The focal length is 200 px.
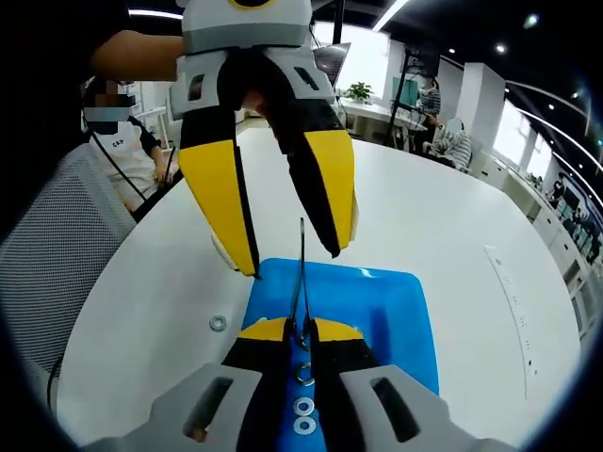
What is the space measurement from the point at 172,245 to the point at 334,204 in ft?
0.691

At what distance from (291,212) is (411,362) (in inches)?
8.72

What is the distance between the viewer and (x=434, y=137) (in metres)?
1.703

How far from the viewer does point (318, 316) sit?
0.157 m

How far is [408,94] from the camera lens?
1.253 meters

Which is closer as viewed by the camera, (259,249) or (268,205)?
(259,249)

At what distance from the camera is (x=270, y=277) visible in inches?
5.26

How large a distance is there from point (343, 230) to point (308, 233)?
16.2 centimetres

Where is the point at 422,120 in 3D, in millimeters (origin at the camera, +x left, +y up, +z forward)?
(-1320, 1221, 1661)

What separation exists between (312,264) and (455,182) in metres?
0.596

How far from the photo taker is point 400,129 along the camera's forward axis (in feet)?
5.981

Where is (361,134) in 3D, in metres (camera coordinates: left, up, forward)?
(-0.901, 1.490, 2.736)

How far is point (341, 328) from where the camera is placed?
9.4 centimetres

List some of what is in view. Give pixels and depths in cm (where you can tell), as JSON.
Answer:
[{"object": "blue container", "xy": [395, 311], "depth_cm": 14.5}, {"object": "tweezers", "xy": [301, 272]}]

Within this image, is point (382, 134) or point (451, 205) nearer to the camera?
point (451, 205)

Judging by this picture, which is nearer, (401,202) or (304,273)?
(304,273)

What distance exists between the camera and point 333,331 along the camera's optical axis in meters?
0.091

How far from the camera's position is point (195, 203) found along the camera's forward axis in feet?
0.861
